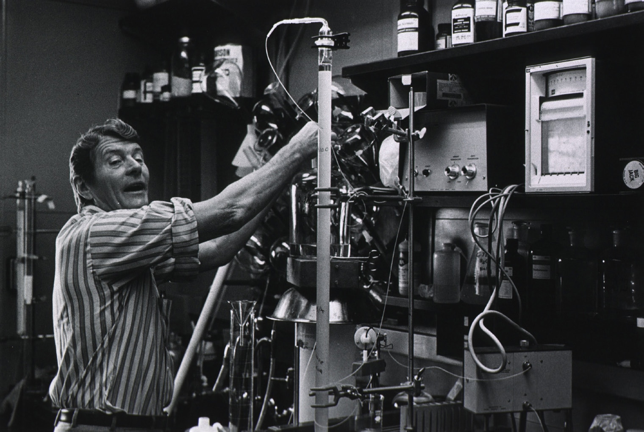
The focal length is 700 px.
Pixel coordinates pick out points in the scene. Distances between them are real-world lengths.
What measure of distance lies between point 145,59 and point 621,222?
2.75 meters

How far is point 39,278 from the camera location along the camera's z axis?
3.66m

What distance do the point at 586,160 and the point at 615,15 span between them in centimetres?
33

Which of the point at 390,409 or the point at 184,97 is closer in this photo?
the point at 390,409

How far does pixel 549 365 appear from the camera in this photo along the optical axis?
1.67 meters

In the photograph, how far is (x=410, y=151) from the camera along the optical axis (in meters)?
1.72

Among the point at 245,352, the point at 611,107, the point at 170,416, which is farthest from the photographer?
the point at 170,416

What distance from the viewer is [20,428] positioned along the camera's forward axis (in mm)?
3395

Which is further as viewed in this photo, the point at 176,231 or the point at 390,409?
the point at 390,409

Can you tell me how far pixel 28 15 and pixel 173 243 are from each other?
2.33 metres

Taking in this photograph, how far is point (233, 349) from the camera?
2.18 metres

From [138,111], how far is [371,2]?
60.6 inches

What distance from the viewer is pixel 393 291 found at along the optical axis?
7.64 ft

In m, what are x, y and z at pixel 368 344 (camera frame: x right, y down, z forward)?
(0.12, 0.34, 1.85)

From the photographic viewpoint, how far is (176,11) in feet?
11.7

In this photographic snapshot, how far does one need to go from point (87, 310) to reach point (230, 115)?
187 centimetres

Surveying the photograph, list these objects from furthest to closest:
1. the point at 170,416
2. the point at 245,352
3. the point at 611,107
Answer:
the point at 170,416 → the point at 245,352 → the point at 611,107

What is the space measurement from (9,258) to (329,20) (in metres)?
2.00

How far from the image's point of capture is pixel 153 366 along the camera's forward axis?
73.8 inches

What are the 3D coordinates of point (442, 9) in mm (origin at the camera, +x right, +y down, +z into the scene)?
(391, -673, 2285)

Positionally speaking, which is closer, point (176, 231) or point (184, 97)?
point (176, 231)

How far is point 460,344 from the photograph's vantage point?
2.22 metres

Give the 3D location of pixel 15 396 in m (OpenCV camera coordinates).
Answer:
(-1.51, 0.89, 3.45)
